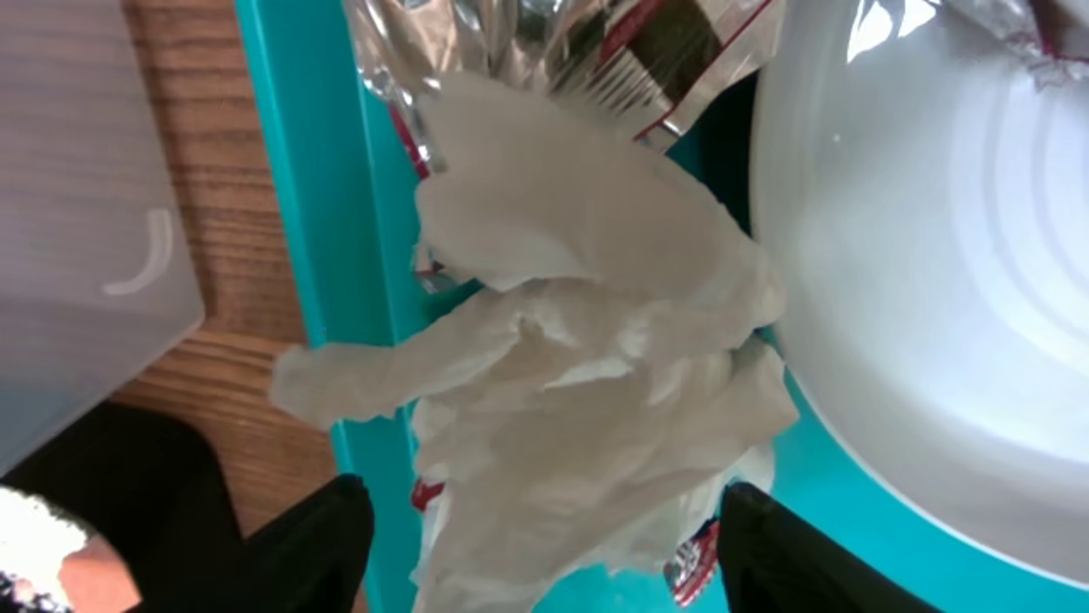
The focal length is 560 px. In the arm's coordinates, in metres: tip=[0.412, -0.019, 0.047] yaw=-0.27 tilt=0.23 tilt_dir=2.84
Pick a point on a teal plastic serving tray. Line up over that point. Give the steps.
Teal plastic serving tray: at (342, 169)
Going straight down, the gripper lands at: (540, 503)
Gap right in the image ≈ -0.058 m
Gap up in the image ≈ 0.044 m
Image right, in the arm's axes = (cos(yaw), sin(yaw)) = (cos(-0.27), sin(-0.27)) = (0.964, -0.267)
Image up, in the arm's axes = (-sin(yaw), cos(yaw)) = (0.267, 0.964)
Move = gap right · image right + gap up · image up = -0.058 · (0.964, -0.267) + 0.044 · (0.267, 0.964) = (-0.044, 0.058) m
New position = tip + move = (0.412, -0.019) + (-0.044, 0.058) = (0.368, 0.039) m
Distance to move = √((-0.044)² + 0.058²) = 0.073 m
Lined up before moving (within 0.02 m)? 0.073 ≥ 0.02, so no
